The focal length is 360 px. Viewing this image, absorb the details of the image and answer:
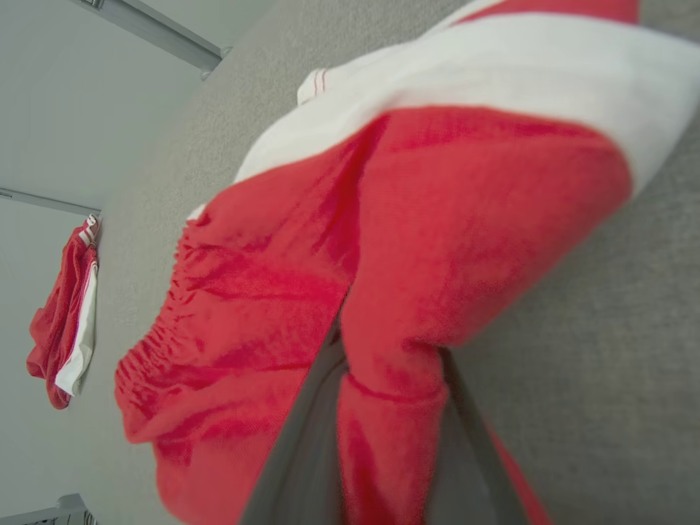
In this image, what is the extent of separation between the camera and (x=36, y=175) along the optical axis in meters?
0.991

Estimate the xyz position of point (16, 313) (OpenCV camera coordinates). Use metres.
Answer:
(-0.969, 0.150, 1.058)

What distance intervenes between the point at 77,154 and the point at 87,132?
117 millimetres

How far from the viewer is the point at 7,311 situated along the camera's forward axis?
1044 mm

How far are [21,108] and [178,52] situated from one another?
39.6cm

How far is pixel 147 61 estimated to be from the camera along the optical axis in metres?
0.654

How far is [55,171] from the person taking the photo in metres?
0.982

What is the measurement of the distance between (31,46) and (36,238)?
0.724 m

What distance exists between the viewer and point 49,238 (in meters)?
1.144

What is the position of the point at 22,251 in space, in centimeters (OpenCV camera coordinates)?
(-97.9, -3.2, 109.2)

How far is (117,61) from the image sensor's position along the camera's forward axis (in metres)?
0.653

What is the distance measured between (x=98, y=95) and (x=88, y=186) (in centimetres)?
44.2

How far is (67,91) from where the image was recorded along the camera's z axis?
711 millimetres

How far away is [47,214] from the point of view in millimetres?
1144

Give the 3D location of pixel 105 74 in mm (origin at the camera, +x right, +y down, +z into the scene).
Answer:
(-458, -352, 677)

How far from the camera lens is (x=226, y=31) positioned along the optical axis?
1.985 feet
